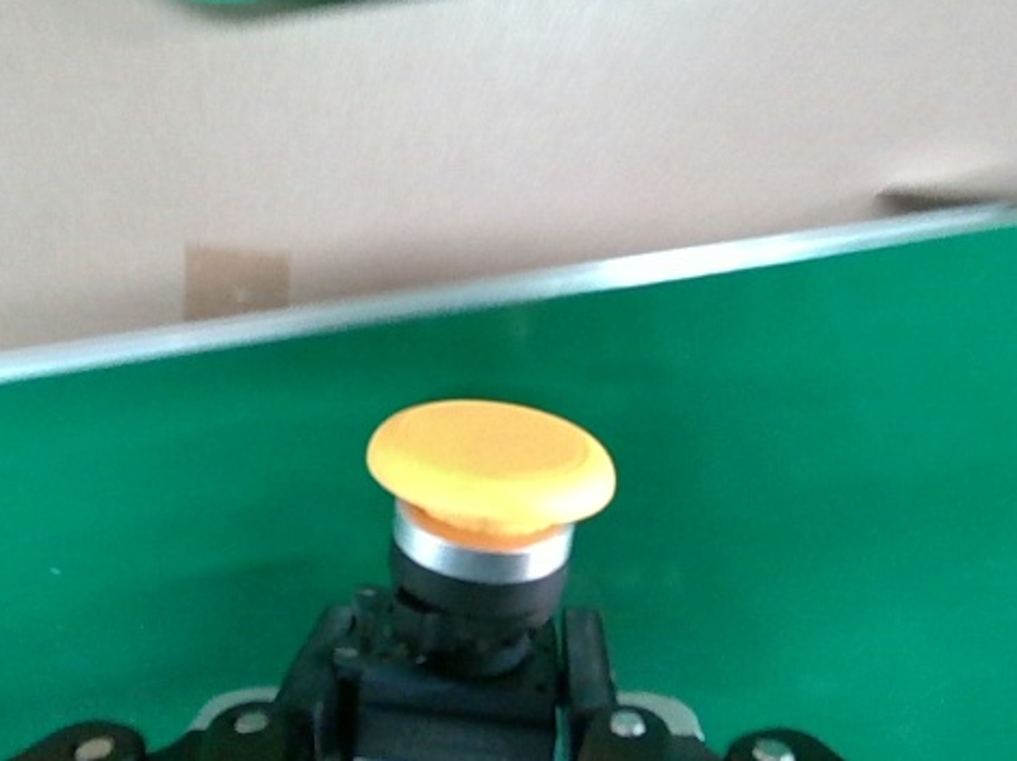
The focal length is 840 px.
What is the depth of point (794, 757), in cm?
10.6
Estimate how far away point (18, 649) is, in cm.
18.4
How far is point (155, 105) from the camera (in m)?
0.225
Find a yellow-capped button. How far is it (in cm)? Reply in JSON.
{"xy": [495, 469], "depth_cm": 13.4}
